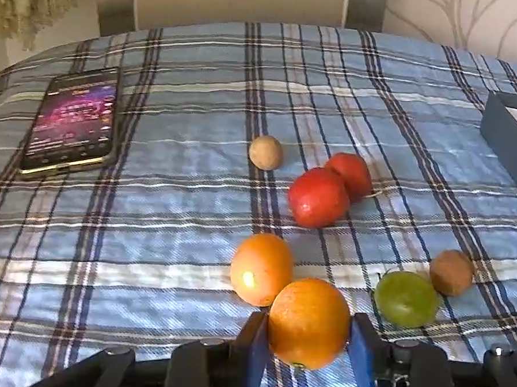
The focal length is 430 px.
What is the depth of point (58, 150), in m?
0.274
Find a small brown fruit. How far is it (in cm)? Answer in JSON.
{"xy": [449, 270], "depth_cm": 21.8}
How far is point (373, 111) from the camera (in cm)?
36.9
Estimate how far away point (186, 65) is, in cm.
39.4
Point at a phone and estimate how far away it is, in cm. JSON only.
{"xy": [72, 133], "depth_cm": 29.2}
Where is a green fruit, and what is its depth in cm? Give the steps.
Pixel: (405, 297)
Opposite edges: (394, 323), (419, 274)
Span in the image = sqrt((419 - 394)**2 + (323 - 274)**2) = 55 px
True span ~ 2.7 cm
Distance = focal length * true span / span in the image = 430 * 2.7 / 55 = 21.1 cm
